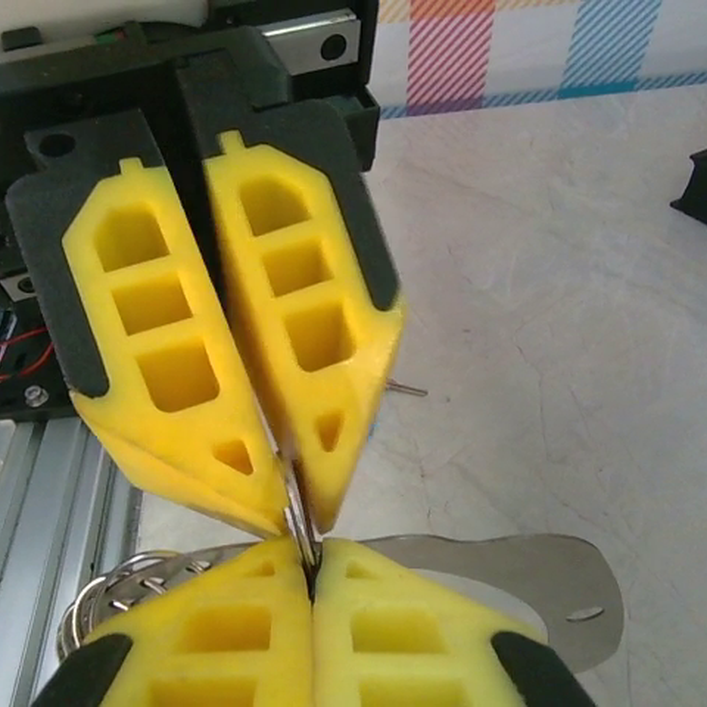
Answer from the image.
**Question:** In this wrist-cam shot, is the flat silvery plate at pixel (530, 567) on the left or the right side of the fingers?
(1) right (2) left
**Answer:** (1) right

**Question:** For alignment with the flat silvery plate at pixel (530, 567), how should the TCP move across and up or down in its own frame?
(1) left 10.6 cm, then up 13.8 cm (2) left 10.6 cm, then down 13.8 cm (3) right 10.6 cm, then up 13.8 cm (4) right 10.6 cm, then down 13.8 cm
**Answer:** (4) right 10.6 cm, then down 13.8 cm

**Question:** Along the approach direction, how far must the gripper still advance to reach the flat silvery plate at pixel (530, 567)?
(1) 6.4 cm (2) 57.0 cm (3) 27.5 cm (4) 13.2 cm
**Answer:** (4) 13.2 cm

